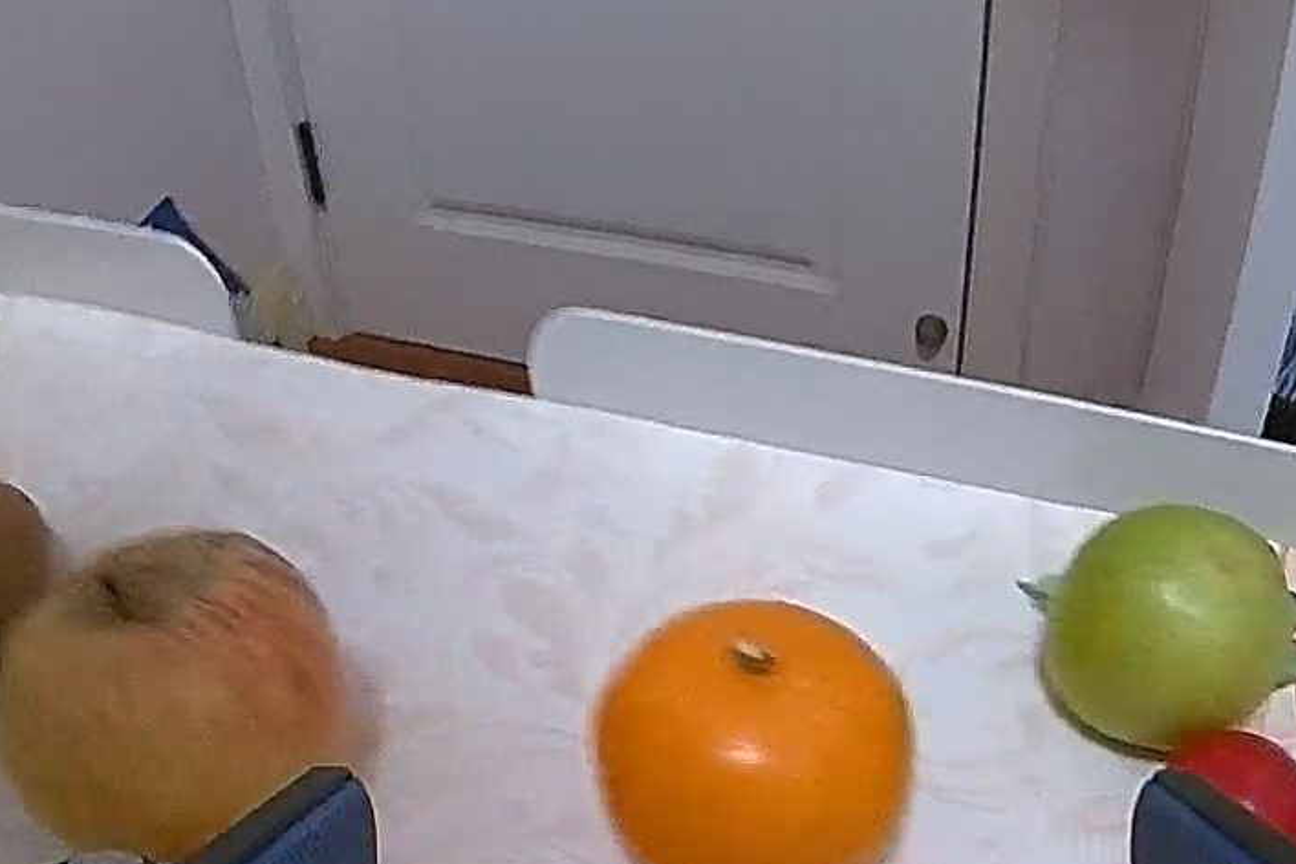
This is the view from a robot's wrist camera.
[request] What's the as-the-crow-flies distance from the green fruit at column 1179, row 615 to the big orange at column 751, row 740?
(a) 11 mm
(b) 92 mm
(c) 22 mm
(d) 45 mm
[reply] b
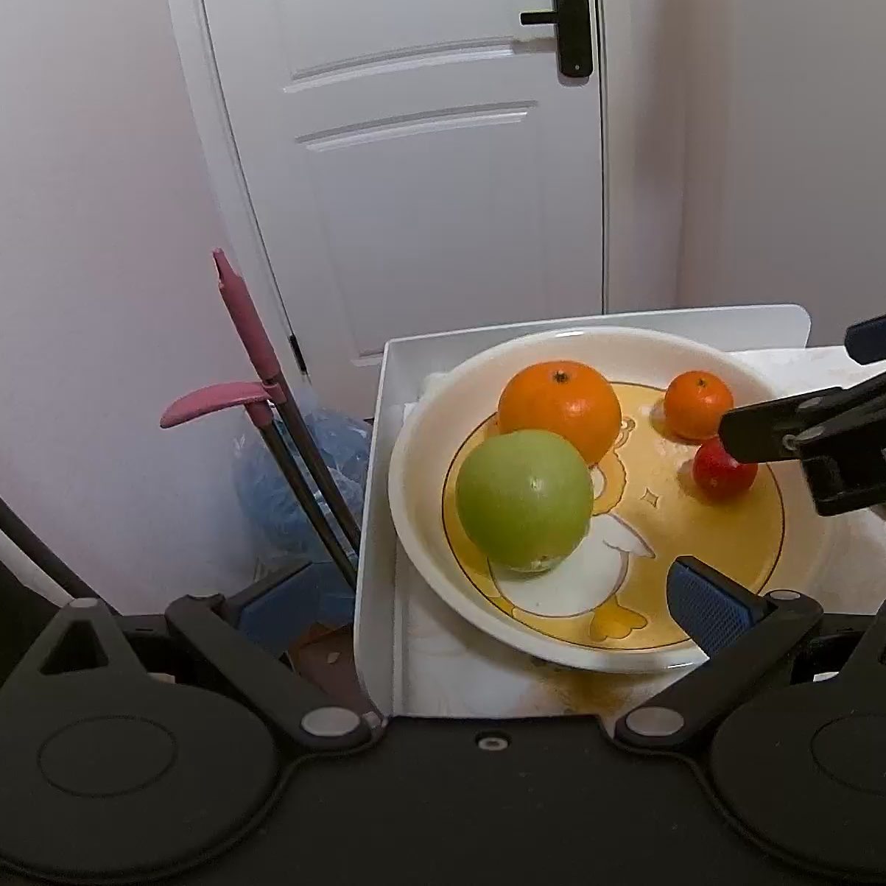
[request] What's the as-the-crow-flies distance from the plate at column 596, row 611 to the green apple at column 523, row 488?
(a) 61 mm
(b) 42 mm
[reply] a
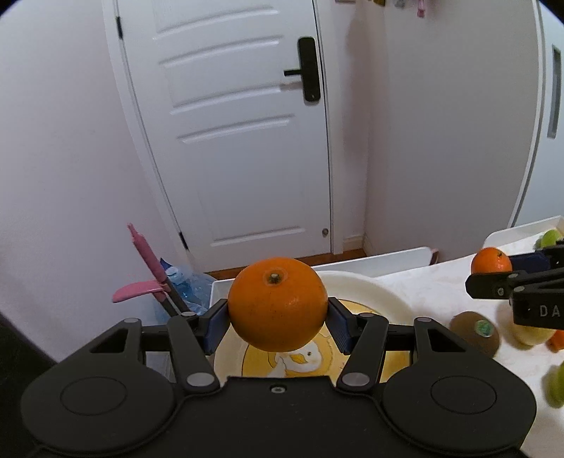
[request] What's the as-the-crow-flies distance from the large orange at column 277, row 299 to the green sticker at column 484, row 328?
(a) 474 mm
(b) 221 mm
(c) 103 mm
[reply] b
